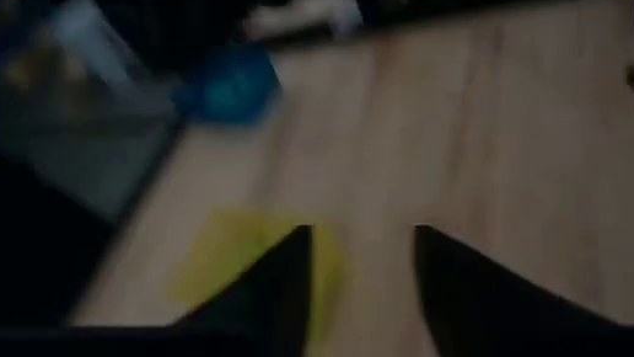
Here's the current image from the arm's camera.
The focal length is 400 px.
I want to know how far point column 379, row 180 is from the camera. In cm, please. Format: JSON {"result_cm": 49.4}
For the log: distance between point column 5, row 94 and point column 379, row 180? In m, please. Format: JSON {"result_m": 4.830}
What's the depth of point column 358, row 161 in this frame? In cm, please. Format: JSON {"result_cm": 52.8}
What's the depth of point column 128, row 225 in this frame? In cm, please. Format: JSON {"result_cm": 66.8}
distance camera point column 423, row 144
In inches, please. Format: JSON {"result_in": 19.6}
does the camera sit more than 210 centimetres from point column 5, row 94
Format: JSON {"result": true}
